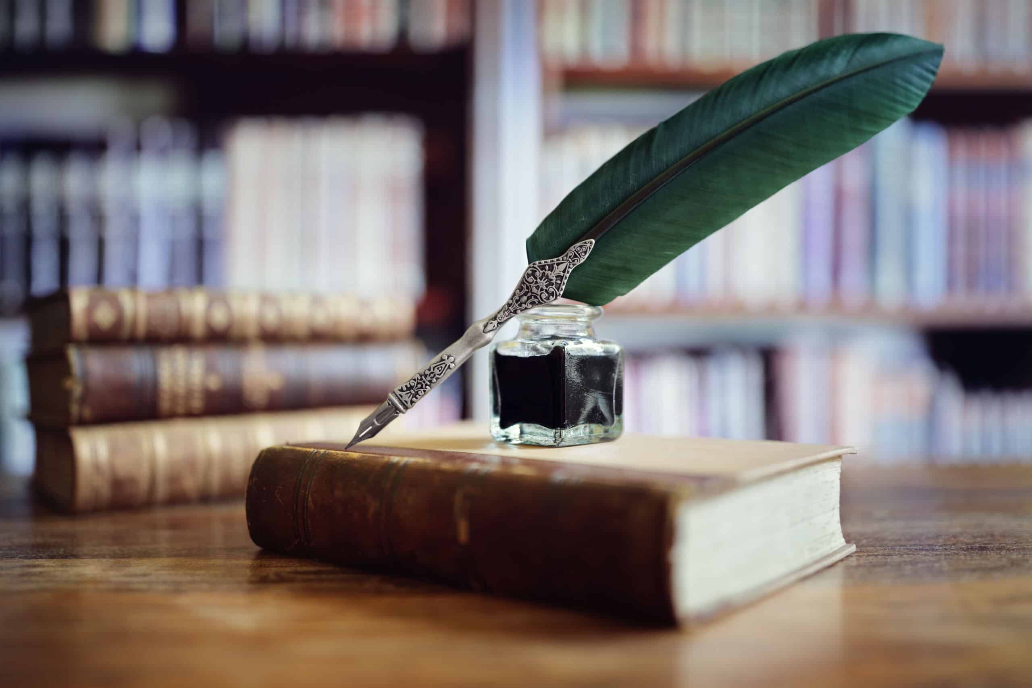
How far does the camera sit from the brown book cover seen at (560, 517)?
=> approx. 35.4 cm
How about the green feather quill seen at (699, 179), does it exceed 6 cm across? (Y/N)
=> N
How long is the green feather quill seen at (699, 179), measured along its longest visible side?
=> approx. 26.9 cm
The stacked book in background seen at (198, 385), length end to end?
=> approx. 21.2 cm
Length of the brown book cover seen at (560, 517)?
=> approx. 20.8 cm
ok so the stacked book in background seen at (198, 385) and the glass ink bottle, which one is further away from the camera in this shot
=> the stacked book in background
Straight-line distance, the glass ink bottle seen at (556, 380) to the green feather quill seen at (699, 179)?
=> approx. 9.7 cm
